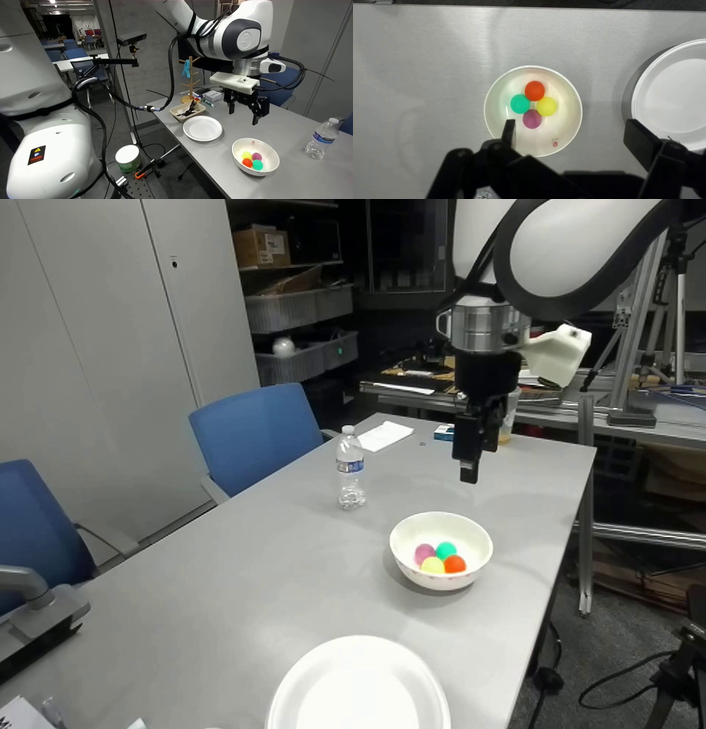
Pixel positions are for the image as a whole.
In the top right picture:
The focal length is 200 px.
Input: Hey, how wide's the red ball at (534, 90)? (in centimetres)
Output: 4 cm
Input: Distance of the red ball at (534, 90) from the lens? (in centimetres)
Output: 38 cm
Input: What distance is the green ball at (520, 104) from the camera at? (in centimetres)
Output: 39 cm
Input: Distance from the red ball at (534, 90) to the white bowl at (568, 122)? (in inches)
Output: 3 in
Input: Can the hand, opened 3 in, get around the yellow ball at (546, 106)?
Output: yep
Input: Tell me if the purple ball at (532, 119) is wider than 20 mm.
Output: yep
